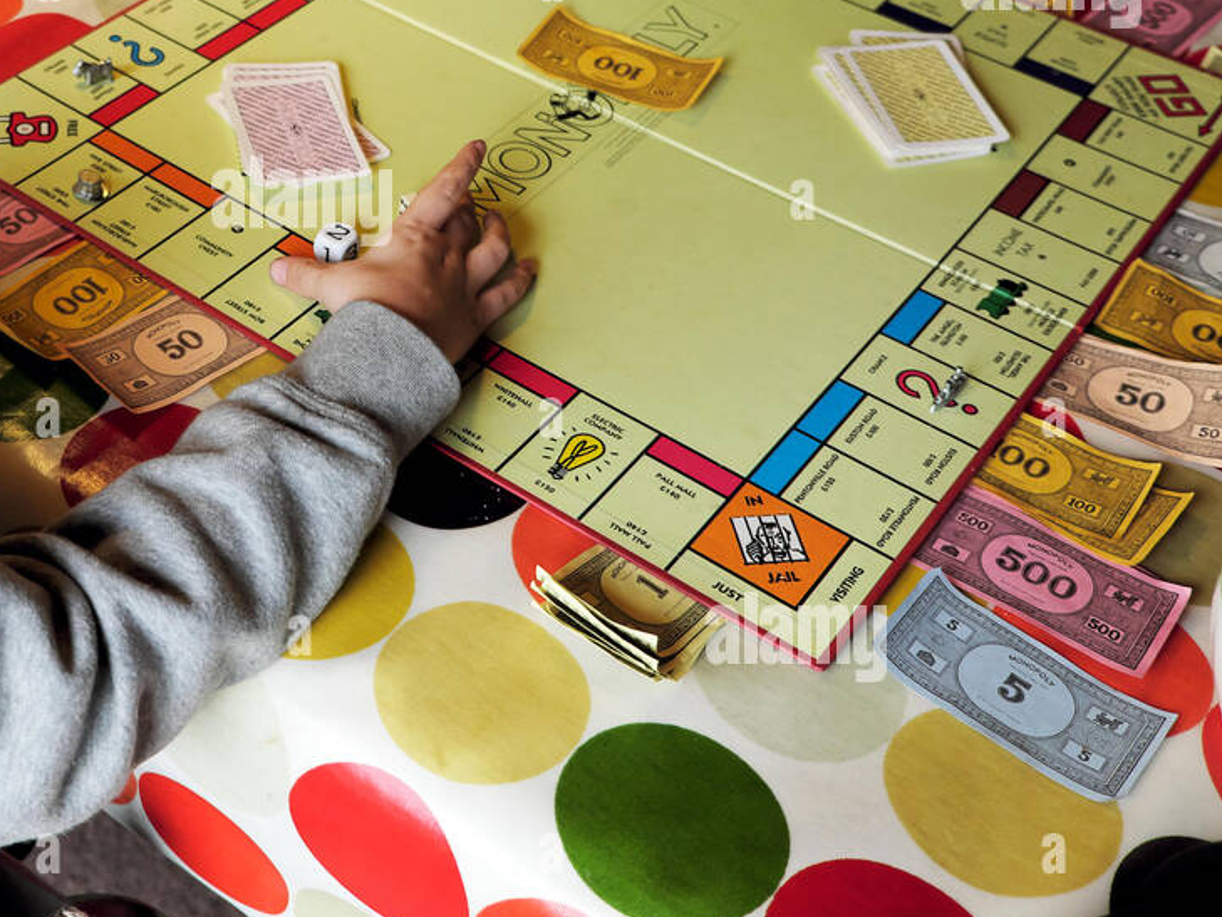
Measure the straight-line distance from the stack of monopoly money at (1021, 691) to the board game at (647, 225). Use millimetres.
~239mm

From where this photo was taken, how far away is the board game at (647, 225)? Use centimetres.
~84.9cm

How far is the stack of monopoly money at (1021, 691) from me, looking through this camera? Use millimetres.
~710mm

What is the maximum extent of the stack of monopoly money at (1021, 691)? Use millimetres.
~101mm

